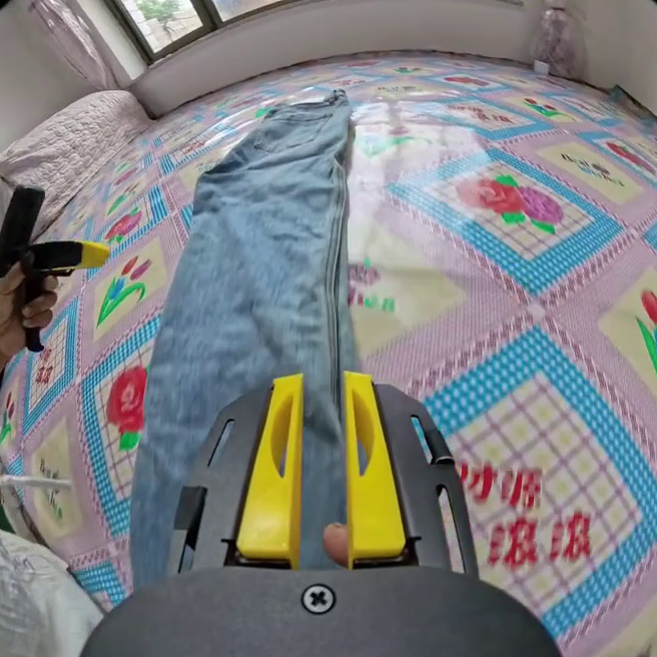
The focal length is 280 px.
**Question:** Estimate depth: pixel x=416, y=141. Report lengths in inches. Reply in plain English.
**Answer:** The estimated depth of pixel x=416, y=141 from the camera is 15.6 in.

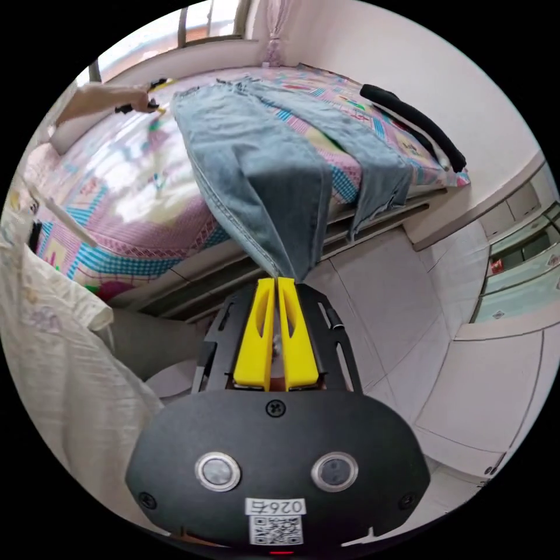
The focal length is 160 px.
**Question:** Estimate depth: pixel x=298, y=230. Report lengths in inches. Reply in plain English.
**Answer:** The estimated depth of pixel x=298, y=230 from the camera is 13.0 in.

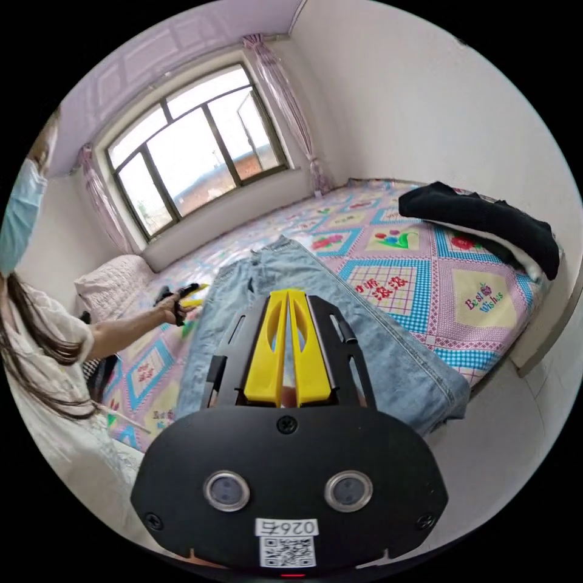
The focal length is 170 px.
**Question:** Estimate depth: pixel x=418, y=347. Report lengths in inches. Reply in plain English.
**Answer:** The estimated depth of pixel x=418, y=347 from the camera is 9.3 in.

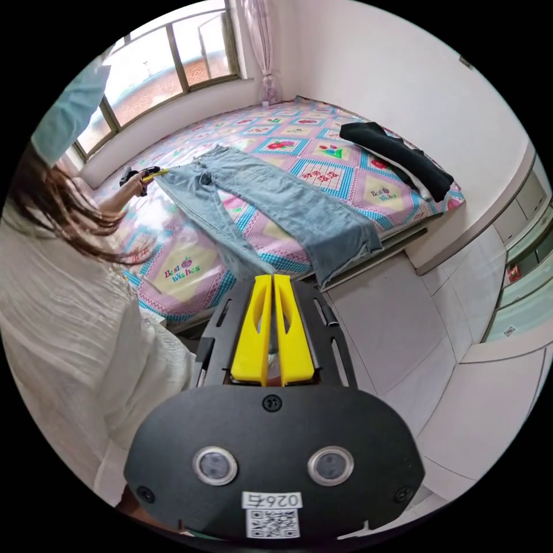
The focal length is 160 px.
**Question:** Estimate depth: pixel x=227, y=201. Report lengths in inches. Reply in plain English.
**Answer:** The estimated depth of pixel x=227, y=201 from the camera is 21.0 in.

